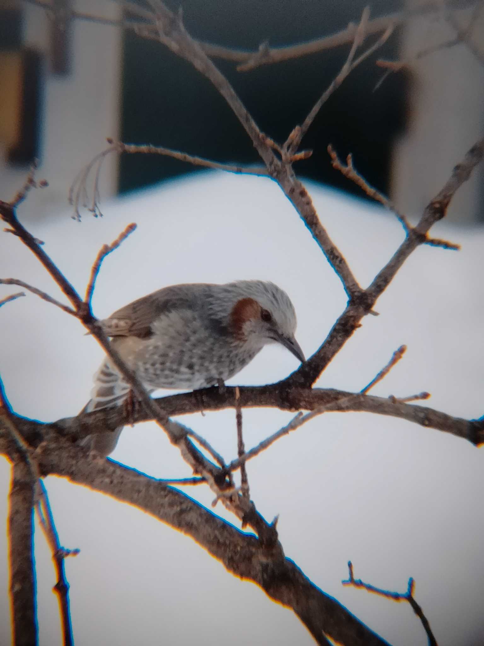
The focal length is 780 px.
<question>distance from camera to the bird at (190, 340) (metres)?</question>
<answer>0.51 m, roughly.</answer>
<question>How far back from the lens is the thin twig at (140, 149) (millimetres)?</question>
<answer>I'd say 487 mm.</answer>
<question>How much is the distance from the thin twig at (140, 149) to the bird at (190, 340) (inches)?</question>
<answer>About 5 in apart.</answer>
